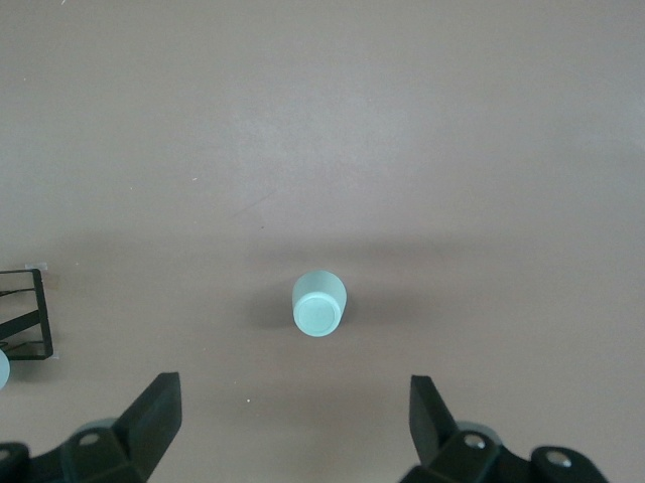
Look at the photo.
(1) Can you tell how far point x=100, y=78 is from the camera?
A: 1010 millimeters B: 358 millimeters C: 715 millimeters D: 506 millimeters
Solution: D
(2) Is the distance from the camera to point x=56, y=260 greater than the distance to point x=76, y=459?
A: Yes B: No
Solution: A
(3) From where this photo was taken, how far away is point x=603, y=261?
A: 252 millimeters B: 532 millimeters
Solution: B
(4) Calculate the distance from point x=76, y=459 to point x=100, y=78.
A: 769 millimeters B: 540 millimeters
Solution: B
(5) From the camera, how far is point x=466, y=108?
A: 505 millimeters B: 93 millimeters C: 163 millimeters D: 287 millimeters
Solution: A
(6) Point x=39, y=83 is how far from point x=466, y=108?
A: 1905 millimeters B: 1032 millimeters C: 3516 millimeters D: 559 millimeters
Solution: D
